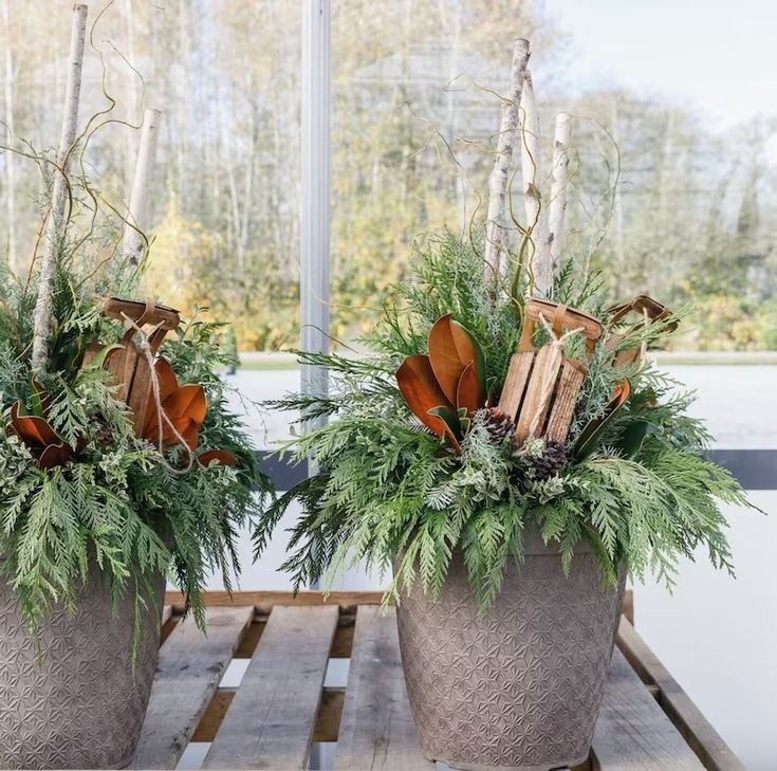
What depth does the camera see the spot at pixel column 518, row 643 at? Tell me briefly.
Close to 2.40 m.

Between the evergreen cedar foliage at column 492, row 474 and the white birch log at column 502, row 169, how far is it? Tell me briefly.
Roughly 0.58 m in a straight line.

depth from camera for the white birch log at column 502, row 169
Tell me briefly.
It's about 2.61 m away.

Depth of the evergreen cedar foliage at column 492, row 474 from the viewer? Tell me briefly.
I'd say 2.35 m.

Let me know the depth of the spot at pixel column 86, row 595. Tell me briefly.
Somewhere near 2.35 m.

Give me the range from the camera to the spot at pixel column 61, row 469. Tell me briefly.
Maybe 2.35 m.

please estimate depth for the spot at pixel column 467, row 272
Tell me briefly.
Its depth is about 2.58 m.

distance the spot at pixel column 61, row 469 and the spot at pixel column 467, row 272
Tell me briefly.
They're about 0.77 m apart.

